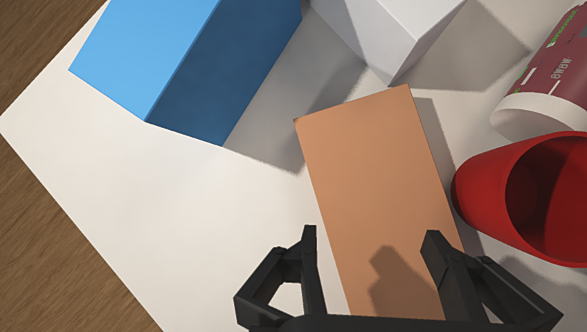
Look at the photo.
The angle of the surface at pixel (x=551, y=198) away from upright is 5 degrees.
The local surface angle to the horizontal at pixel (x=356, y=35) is 90 degrees.
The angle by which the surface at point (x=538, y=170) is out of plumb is 5 degrees.
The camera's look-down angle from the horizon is 83 degrees.
